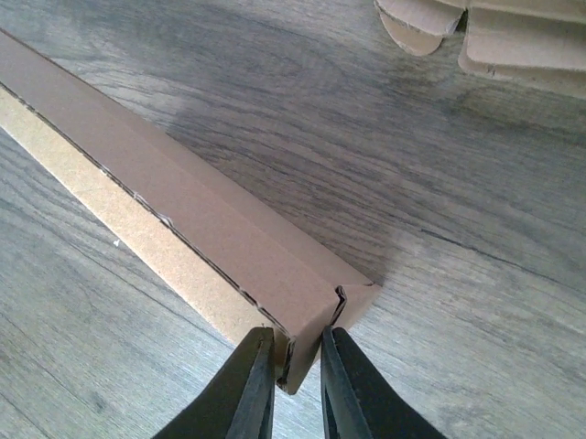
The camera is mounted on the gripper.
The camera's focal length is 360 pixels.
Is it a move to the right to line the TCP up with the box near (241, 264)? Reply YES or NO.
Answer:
NO
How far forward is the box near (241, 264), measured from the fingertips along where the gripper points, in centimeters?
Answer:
roughly 1.3 cm
